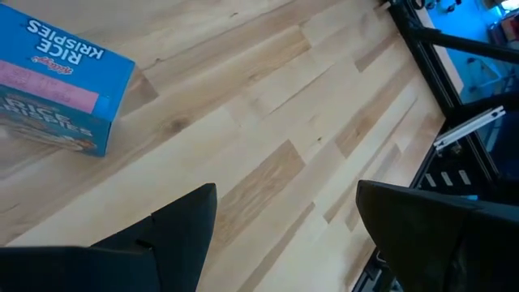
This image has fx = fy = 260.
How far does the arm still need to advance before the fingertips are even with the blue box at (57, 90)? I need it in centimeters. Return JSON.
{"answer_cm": 3.4}
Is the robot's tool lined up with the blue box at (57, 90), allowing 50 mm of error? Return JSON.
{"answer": false}
